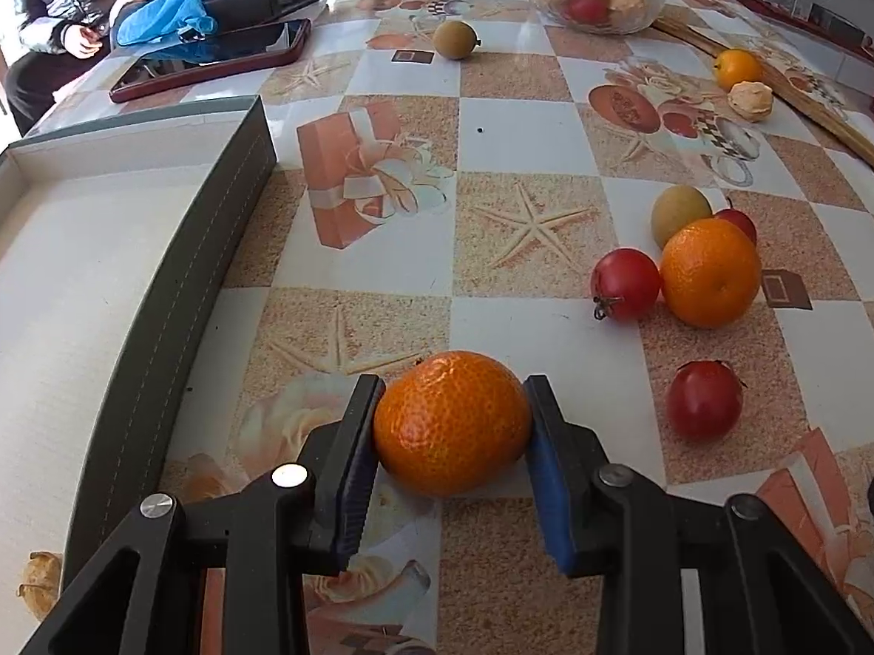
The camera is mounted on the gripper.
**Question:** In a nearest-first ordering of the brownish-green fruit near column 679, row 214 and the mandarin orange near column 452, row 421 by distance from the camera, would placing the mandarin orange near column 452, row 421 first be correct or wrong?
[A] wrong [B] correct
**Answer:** B

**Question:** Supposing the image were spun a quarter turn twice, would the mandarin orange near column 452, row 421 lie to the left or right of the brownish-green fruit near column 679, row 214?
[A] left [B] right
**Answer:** B

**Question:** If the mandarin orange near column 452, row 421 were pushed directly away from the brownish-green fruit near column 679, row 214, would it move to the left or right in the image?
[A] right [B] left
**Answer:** B

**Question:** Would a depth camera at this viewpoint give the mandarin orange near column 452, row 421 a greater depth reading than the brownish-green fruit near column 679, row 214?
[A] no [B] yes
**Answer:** A

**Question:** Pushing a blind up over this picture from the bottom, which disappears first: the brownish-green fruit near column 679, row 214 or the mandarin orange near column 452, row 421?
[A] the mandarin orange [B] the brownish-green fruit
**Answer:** A

